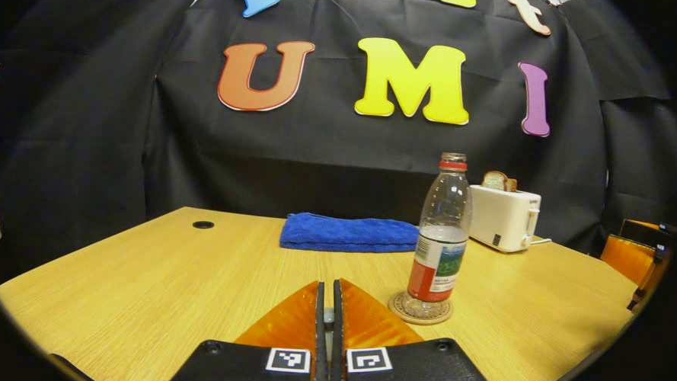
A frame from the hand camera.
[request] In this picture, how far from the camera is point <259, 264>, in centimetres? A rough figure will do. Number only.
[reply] 37
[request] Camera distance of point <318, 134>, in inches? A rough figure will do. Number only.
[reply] 25
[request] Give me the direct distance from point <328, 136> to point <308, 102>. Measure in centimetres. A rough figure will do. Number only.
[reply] 13
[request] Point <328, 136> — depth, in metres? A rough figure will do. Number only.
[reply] 0.64
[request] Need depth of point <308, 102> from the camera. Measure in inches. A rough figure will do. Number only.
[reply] 25
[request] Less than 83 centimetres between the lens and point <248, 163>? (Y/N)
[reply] Y.
